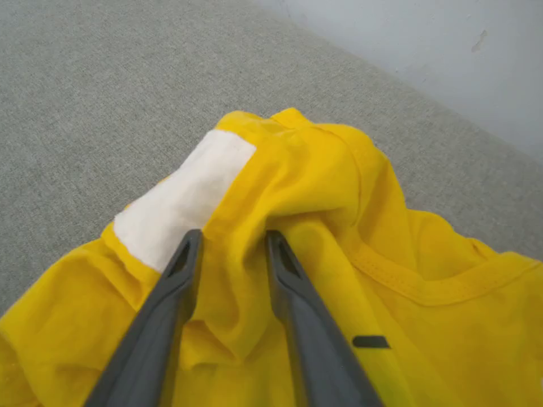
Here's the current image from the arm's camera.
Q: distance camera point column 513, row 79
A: Around 10.8 inches.
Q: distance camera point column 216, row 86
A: Around 7.6 inches.
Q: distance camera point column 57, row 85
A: Around 7.1 inches.
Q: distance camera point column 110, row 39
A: Around 8.4 inches.
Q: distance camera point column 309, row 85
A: Around 8.2 inches.
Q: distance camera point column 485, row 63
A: Around 11.1 inches.
